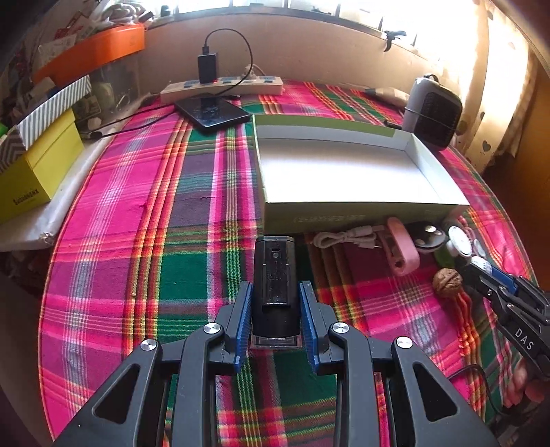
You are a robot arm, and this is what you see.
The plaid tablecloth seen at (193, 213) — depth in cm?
17.2 centimeters or so.

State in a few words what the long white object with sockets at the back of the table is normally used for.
Powering several electrical devices

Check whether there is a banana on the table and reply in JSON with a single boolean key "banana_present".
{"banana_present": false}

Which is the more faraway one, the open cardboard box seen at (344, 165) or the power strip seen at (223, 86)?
It would be the power strip.

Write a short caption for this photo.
Robot gripper over a cluttered plaid-covered table

